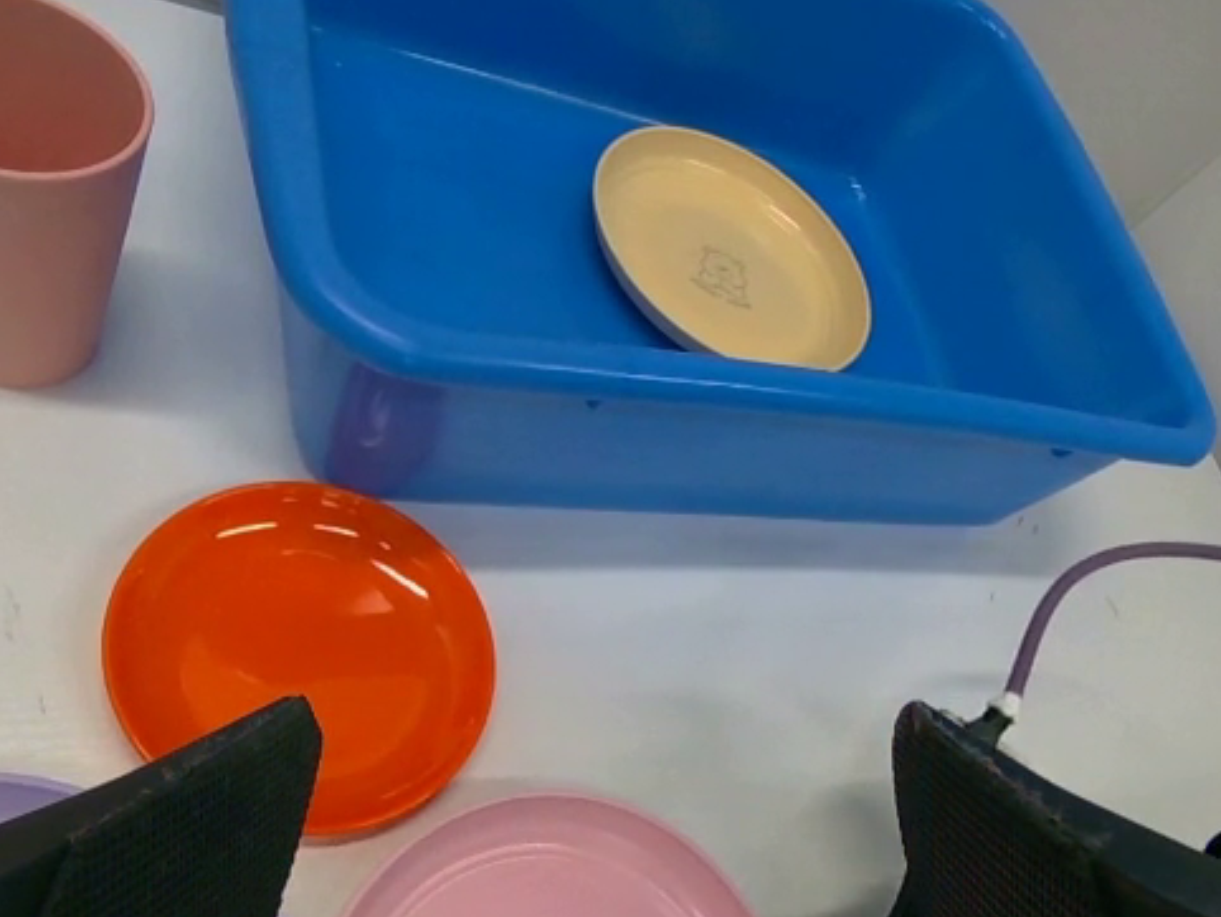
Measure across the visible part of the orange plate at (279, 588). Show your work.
Physical size ~ 15.0 cm
Edge pixels: (128, 565), (480, 733)
Apparent size = sqrt((480 - 128)**2 + (733 - 565)**2) = 390 px
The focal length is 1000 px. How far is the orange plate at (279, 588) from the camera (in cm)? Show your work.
Distance from the camera = focal length * physical size / apparent size = 1000 * 15.0 / 390 = 38.5 cm
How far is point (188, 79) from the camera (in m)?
0.51
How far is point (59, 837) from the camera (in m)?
0.09
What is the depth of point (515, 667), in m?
0.45
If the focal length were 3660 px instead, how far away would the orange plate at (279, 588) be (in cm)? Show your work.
Distance from the camera = focal length * physical size / apparent size = 3660 * 15.0 / 390 = 140.8 cm
